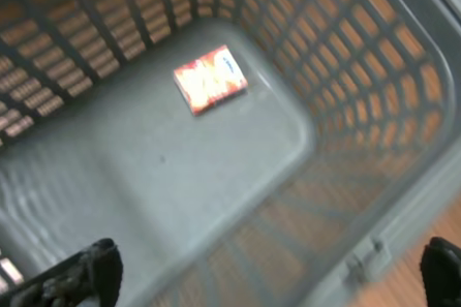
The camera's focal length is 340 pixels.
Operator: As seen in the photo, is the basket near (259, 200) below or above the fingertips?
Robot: In the photo, the basket near (259, 200) is above the fingertips.
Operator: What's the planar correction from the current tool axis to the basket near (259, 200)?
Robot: You'd move 17 mm to the left and 182 mm down.
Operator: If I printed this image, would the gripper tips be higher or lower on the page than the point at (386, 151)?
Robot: In the image, the gripper tips appear lower than the point at (386, 151).
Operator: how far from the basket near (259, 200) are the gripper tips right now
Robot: 329 mm from the fingertips.
